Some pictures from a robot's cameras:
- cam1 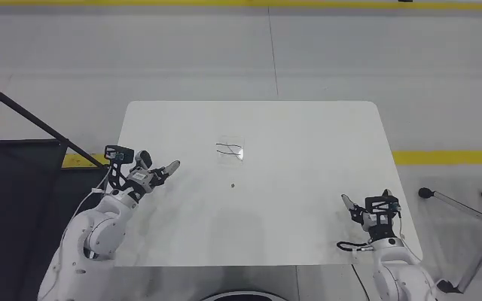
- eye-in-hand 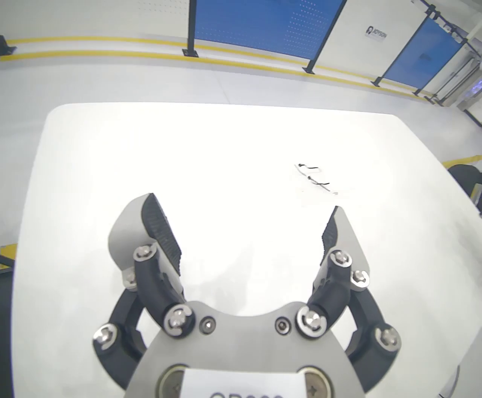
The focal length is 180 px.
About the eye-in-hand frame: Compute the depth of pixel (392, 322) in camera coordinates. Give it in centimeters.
23.6
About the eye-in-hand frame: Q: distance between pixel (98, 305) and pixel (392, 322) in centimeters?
36.3
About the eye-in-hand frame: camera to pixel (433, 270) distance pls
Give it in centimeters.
30.3
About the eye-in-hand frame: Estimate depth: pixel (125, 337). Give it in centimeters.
6.8
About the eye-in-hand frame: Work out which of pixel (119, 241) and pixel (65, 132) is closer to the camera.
pixel (119, 241)
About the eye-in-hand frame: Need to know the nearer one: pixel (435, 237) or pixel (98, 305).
pixel (98, 305)
